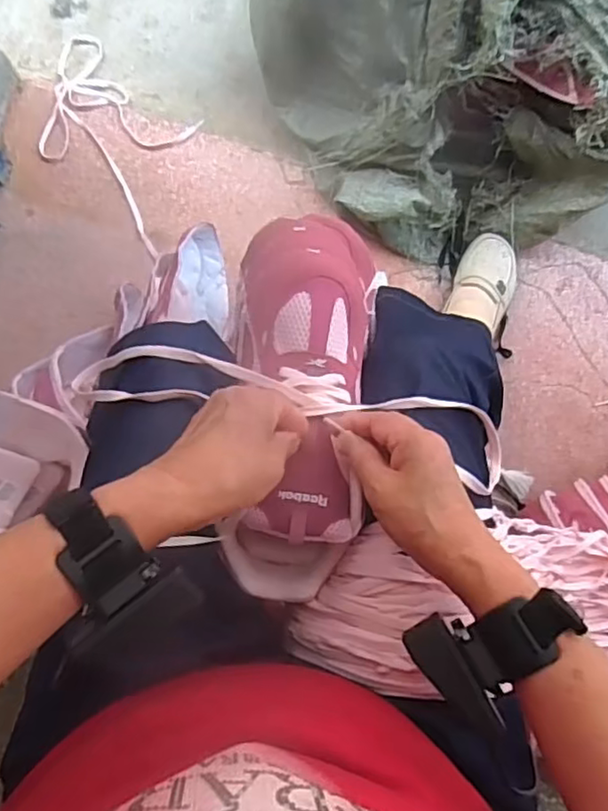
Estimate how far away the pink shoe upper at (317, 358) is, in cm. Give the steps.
Edge pixels: (317, 215), (283, 602)
Real size ~ 29.3 cm
Size in pixels = sqrt((317 - 283)**2 + (602 - 215)**2) = 388 px
Focal length ~ 630 px
Depth = focal length * real size / size in pixels = 630 * 29.3 / 388 = 47.6 cm
